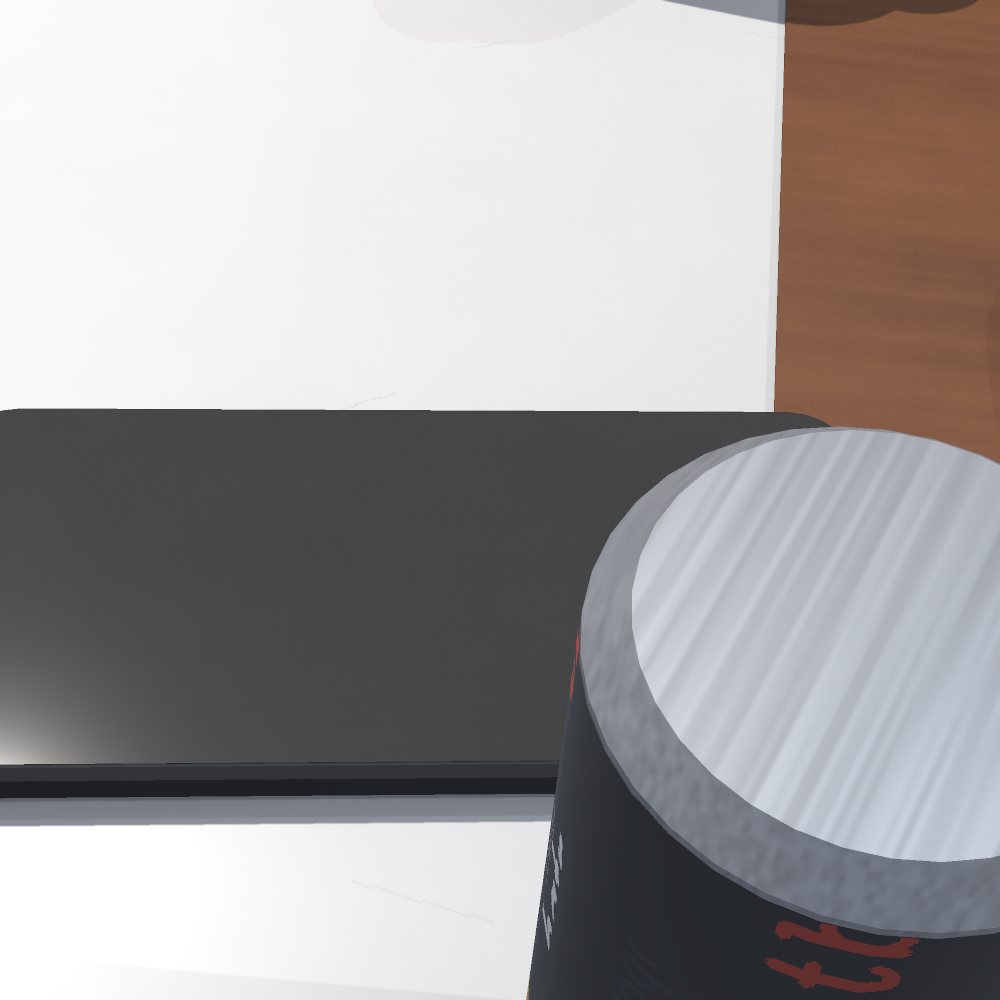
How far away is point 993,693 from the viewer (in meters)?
0.160

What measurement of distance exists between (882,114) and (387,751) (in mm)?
200

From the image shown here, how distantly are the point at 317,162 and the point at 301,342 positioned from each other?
53 mm

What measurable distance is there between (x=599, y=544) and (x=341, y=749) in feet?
0.196

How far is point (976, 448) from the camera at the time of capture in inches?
14.11

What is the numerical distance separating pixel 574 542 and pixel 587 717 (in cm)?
16.6

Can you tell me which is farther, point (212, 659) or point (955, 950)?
point (212, 659)

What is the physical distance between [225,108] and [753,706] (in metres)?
0.284

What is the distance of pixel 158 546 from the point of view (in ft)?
1.061

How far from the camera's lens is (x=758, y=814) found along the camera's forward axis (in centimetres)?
15.1

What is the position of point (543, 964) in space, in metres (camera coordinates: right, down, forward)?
(0.005, 0.049, 0.203)

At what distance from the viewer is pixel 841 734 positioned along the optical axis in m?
0.156

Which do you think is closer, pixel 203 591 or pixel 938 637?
pixel 938 637

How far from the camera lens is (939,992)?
158 millimetres

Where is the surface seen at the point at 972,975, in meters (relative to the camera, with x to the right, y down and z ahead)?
(0.039, 0.039, 0.156)

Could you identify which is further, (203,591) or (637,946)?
(203,591)

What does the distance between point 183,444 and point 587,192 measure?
0.363ft

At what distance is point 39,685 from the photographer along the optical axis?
0.305 m

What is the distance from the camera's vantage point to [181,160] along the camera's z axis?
15.74 inches

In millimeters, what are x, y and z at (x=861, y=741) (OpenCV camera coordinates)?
(29, 20, 156)

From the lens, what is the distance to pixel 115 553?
1.057 feet
